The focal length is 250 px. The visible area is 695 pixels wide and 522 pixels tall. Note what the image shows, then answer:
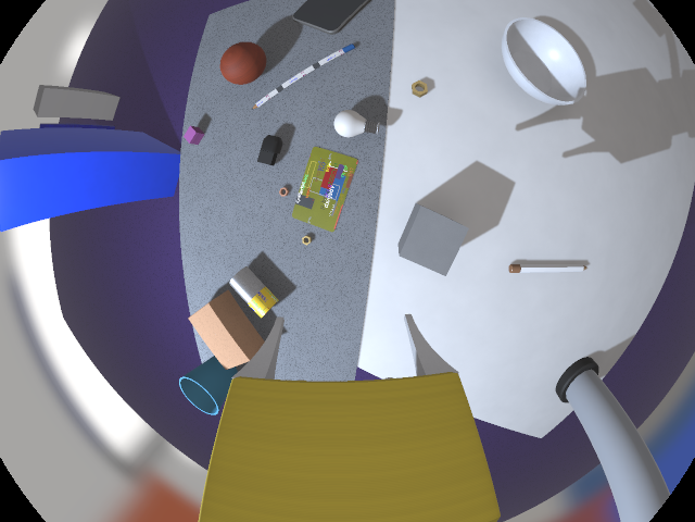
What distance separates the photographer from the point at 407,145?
0.783 ft

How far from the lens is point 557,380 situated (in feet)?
0.906

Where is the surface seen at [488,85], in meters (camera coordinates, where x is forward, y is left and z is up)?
(0.199, -0.159, 0.198)

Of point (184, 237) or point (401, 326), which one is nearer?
point (401, 326)

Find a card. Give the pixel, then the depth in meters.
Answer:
(324, 188), 0.266 meters

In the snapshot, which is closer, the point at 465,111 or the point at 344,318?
the point at 465,111

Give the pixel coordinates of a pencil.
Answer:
(303, 74)

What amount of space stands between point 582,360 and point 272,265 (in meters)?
0.510

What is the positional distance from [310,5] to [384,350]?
18.35 inches

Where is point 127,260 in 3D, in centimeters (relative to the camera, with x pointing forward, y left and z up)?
(143.0, 175.1, 0.4)

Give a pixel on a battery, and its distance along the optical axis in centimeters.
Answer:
[253, 291], 28.6 centimeters

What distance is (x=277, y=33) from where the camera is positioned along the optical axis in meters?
0.217

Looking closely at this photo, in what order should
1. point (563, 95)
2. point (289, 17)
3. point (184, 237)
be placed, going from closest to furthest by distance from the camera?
point (563, 95) → point (289, 17) → point (184, 237)

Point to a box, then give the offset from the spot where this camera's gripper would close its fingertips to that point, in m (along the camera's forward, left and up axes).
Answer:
(227, 331), offset (0.148, 0.155, -0.058)

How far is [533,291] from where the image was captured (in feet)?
0.828

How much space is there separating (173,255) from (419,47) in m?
1.622

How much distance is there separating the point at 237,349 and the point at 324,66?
1.217ft

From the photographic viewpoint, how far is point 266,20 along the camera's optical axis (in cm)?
21.1

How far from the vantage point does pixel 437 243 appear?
20.9cm

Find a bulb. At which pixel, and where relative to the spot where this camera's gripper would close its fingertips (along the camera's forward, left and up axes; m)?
[354,124], offset (0.074, -0.009, 0.167)

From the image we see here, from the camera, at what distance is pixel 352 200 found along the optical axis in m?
0.265

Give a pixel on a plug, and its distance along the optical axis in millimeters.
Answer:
(269, 149), 246 millimeters

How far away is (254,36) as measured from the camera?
22.1 centimetres
